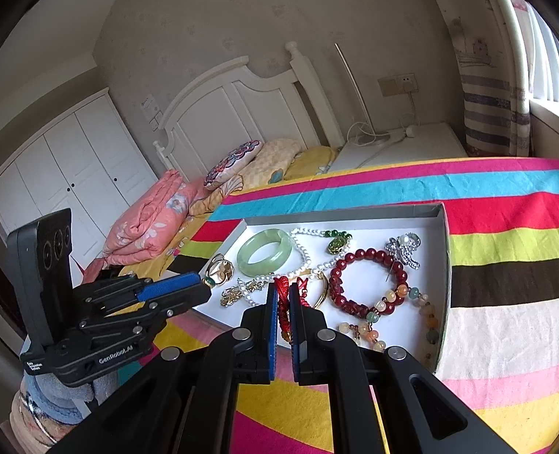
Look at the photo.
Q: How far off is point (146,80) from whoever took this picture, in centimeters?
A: 130.3
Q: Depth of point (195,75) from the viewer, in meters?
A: 1.133
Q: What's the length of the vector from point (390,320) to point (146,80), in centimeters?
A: 206.6
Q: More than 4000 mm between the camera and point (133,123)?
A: no
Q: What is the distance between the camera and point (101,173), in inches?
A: 65.0
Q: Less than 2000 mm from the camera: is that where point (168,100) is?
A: yes
